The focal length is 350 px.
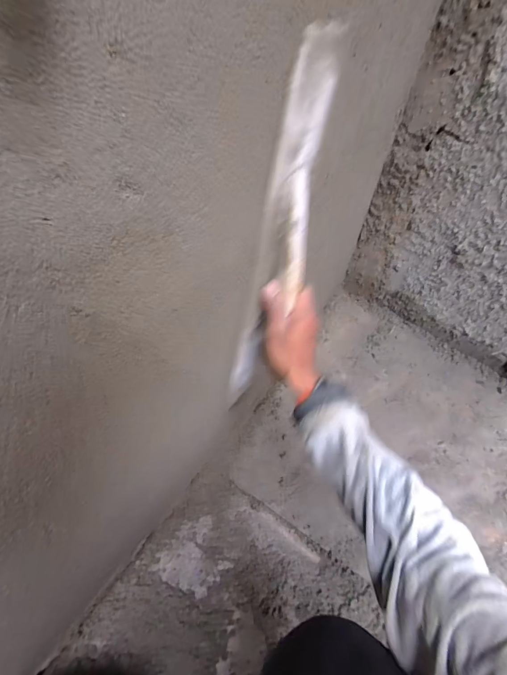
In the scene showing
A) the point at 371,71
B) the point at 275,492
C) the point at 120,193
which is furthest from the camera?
the point at 275,492

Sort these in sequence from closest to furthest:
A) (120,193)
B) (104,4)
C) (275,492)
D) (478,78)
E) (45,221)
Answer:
1. (104,4)
2. (45,221)
3. (120,193)
4. (478,78)
5. (275,492)

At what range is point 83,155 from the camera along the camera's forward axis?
175mm

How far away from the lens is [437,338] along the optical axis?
893mm

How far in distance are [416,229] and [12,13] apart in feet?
2.410

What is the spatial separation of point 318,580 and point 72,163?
72.9cm

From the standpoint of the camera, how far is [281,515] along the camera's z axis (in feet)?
2.281

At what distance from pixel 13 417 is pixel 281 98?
303mm

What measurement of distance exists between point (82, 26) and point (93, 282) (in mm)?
124

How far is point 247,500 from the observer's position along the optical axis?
27.98 inches

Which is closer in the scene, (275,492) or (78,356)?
(78,356)

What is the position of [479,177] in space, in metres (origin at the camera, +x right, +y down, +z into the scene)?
(0.376, -0.267, 0.591)

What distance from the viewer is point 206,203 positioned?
276 millimetres

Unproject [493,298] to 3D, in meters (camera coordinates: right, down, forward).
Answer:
(0.496, -0.080, 0.734)

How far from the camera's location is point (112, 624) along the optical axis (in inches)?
23.13

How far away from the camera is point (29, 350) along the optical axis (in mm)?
208

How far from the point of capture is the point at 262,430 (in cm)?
76.8

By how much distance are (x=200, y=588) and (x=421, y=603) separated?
0.471m

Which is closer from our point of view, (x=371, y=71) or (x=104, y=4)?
(x=104, y=4)

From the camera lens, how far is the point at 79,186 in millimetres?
182

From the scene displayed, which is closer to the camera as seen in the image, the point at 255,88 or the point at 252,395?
the point at 255,88

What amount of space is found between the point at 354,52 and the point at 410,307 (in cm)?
64.5

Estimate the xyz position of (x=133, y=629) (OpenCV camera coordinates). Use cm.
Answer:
(-19.7, 48.1, 58.4)
